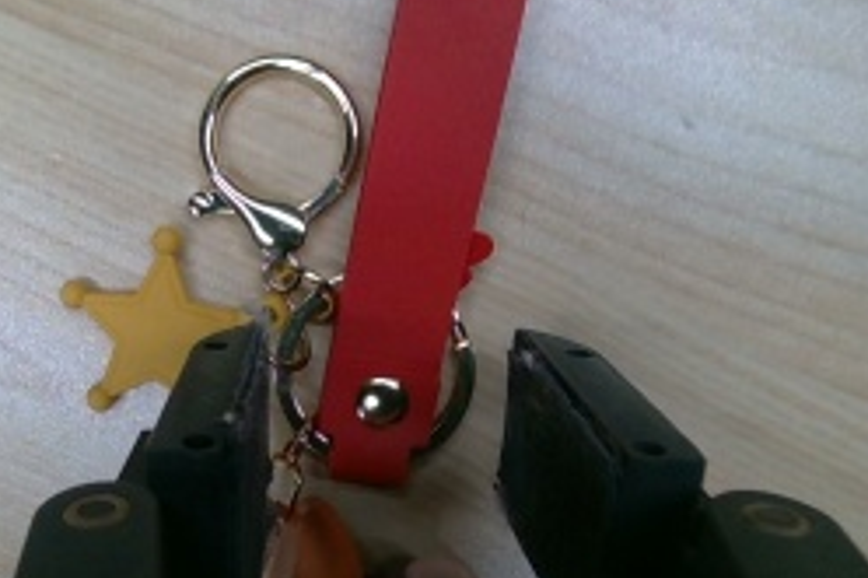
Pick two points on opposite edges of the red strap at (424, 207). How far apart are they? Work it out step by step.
True span ≈ 1.4 cm
Opposite edges: (363, 195), (472, 218)
Apparent span = √((472 − 363)² + (218 − 195)²) = 111 px
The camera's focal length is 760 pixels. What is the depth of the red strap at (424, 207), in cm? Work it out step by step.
Distance from the camera = focal length × true span ÷ apparent span = 760 × 1.4 ÷ 111 = 9.6 cm
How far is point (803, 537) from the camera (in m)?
0.066
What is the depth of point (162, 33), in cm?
11.0
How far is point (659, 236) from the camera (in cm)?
11.4
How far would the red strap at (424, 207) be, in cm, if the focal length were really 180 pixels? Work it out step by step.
Distance from the camera = focal length × true span ÷ apparent span = 180 × 1.4 ÷ 111 = 2.3 cm
